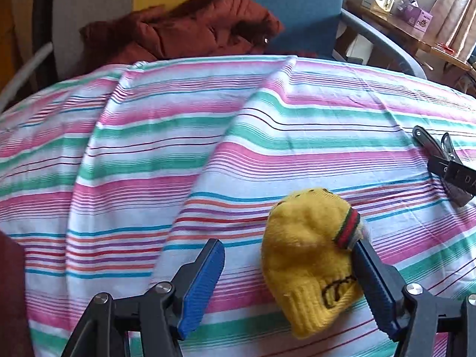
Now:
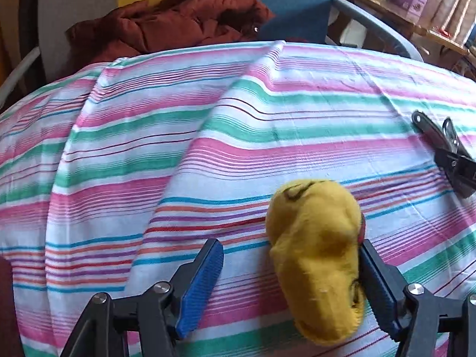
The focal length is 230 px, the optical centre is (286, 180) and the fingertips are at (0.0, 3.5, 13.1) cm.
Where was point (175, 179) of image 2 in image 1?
[202, 177]
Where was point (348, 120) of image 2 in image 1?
[354, 133]
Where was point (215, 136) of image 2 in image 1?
[238, 141]
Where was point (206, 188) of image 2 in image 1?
[230, 186]
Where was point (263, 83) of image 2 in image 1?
[279, 96]
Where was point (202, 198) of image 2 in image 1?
[227, 195]
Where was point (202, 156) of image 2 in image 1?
[227, 158]
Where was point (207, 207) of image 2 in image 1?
[230, 203]
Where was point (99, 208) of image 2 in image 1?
[125, 200]
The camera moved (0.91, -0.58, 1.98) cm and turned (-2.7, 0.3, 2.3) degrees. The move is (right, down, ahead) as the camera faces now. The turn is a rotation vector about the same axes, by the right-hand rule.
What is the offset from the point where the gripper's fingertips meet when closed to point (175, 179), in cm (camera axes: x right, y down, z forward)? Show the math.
Same point in image 1: (202, 177)
Lens distortion: too large to triangulate
Depth by eye ≈ 11.7 cm
Right of the camera ≈ -6.2 cm
Down from the camera ≈ -0.1 cm
From the fingertips = (right, down, depth) − fingertips = (-6.2, -0.1, 11.7) − (0.0, 3.5, 13.1) = (-6.2, -3.6, -1.4) cm
Is that point where the fingertips would close? no
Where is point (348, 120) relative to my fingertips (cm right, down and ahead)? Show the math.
Same point in image 1: (354, 133)
Lens distortion: small
With the camera's turn undone = (354, 133) rotated by (2.7, -0.3, -2.3) degrees = (351, 119)
Disparity in x = 351 − 348 = 3 px, too small to triangulate
Depth by eye ≈ 20.3 cm
Right of the camera ≈ 5.7 cm
Down from the camera ≈ -5.6 cm
From the fingertips = (right, down, depth) − fingertips = (5.7, -5.6, 20.3) − (0.0, 3.5, 13.1) = (5.7, -9.1, 7.2) cm
Is that point where the fingertips would close? no
